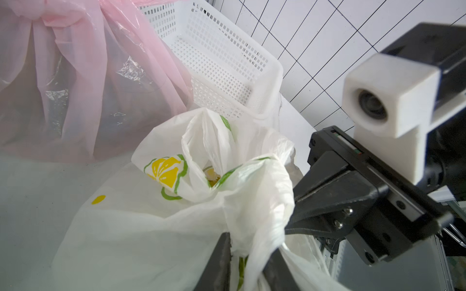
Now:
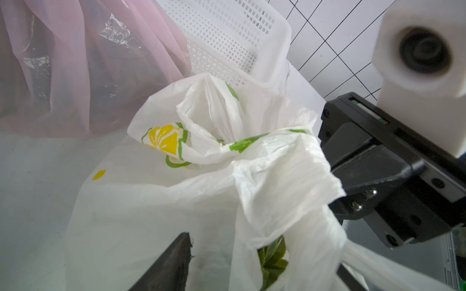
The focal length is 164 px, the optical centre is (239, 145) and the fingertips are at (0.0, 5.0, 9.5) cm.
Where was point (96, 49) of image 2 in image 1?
[111, 84]
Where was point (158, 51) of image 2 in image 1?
[166, 86]
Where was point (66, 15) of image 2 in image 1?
[92, 58]
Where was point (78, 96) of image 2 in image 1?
[88, 125]
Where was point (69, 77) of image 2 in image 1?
[83, 107]
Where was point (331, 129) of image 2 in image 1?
[317, 156]
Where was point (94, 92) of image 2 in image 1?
[103, 121]
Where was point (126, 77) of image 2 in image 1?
[134, 108]
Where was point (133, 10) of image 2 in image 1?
[148, 53]
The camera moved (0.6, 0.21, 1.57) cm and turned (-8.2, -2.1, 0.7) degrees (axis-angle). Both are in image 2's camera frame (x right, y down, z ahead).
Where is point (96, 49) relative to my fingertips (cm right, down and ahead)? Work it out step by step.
In image 1: (111, 84)
Lens distortion: small
Without the rotation = (111, 84) rotated by (8.2, 2.1, -0.7) degrees = (112, 59)
Disparity in x = 112 − 96 = 16 px
Pixels from centre = 112 − 239 = -127 px
Depth = (focal length × move right − pixels from centre × move ahead) ÷ disparity = (164 × 0.6 − (-127) × 1.57) ÷ 16 = (98.4 − (-199.39)) ÷ 16 = 297.79 ÷ 16 = 18.6 cm
Right of the camera ≈ -16.4 cm
Down from the camera ≈ -10.3 cm
From the fingertips = (right, down, depth) − fingertips = (-16.4, -10.3, 18.6) − (0.0, 5.0, 9.5) = (-16.4, -15.3, 9.1) cm
Between the fingers? no
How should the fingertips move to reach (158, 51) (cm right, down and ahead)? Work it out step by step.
In image 1: (166, 86)
Lens distortion: small
Without the rotation = (166, 86) rotated by (8.2, 2.1, -0.7) degrees = (168, 60)
Disparity in x = 168 − 158 = 10 px
Pixels from centre = 168 − 239 = -71 px
Depth = (focal length × move right − pixels from centre × move ahead) ÷ disparity = (164 × 0.6 − (-71) × 1.57) ÷ 10 = (98.4 − (-111.47)) ÷ 10 = 209.87 ÷ 10 = 21.0 cm
Right of the camera ≈ -10.4 cm
Down from the camera ≈ -11.5 cm
From the fingertips = (right, down, depth) − fingertips = (-10.4, -11.5, 21.0) − (0.0, 5.0, 9.5) = (-10.4, -16.5, 11.5) cm
Between the fingers? no
